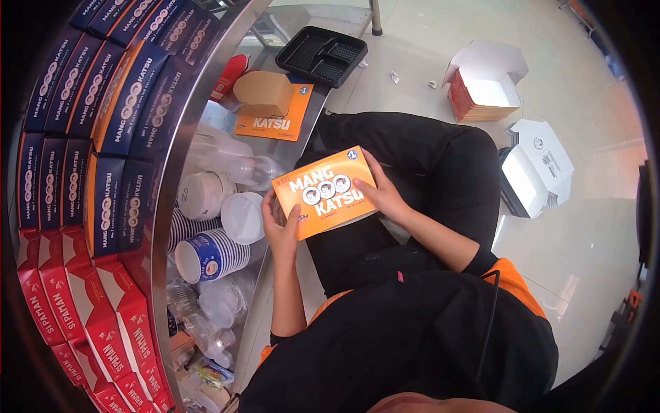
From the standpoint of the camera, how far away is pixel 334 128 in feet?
1.78

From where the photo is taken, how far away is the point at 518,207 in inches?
16.63

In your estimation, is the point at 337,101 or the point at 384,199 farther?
the point at 337,101

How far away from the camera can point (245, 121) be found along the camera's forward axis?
1.812ft

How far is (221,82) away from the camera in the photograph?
0.51 meters

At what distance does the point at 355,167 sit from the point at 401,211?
11.3 cm

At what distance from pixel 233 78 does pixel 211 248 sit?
53.7cm

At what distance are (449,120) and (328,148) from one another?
412 millimetres

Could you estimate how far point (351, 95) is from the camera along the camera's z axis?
60.9cm

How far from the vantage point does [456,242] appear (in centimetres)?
34.0

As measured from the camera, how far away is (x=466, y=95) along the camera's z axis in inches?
15.79

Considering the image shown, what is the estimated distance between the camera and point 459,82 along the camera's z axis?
0.41 m

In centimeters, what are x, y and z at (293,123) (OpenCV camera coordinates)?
(-9.7, -23.8, 51.6)

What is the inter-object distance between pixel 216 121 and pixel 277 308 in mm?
603

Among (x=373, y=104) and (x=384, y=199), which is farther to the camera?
(x=373, y=104)

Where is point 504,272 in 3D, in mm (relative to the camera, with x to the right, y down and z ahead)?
(284, 96, 250)

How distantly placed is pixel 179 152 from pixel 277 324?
1.147 feet

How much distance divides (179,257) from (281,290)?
298 mm

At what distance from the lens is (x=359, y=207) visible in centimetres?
39.1

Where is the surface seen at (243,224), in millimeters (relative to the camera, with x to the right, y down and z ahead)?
(-221, 27, 513)
